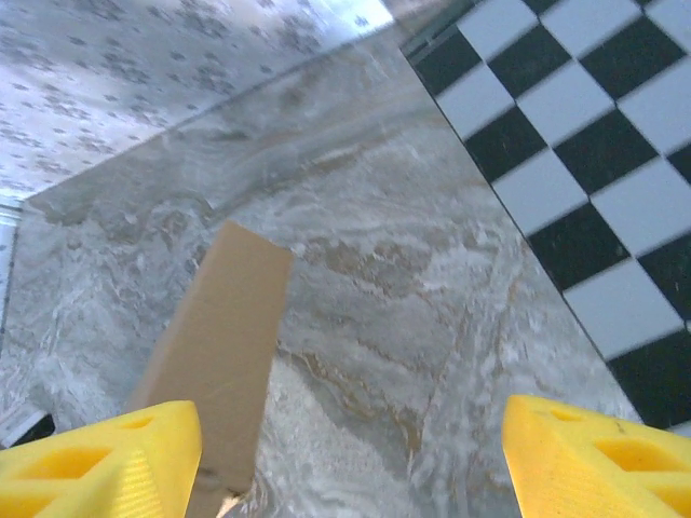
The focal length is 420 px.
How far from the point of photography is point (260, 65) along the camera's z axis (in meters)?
0.433

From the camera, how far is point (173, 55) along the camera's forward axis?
0.414 meters

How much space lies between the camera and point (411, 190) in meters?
0.342

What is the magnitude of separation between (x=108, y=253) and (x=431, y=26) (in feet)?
1.608

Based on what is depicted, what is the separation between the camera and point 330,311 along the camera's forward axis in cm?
36.2

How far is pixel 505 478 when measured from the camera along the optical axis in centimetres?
26.9

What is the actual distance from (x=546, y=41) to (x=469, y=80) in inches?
2.01

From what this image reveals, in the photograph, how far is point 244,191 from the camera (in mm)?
445

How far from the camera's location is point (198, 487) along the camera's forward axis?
164mm

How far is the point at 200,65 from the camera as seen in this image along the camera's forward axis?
429mm

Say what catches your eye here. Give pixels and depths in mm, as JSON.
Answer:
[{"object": "box", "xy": [221, 345], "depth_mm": 206}]

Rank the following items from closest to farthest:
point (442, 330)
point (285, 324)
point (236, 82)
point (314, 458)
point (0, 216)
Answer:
point (442, 330), point (314, 458), point (285, 324), point (236, 82), point (0, 216)

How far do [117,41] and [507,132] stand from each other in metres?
0.364

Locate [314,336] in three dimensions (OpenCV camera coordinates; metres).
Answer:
(-0.028, 0.067, 0.367)

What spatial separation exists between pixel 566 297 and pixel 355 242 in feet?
0.577

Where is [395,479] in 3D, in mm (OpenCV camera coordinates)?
(36, 161, 307)

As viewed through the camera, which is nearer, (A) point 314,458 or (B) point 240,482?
(B) point 240,482

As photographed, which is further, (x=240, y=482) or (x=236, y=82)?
(x=236, y=82)
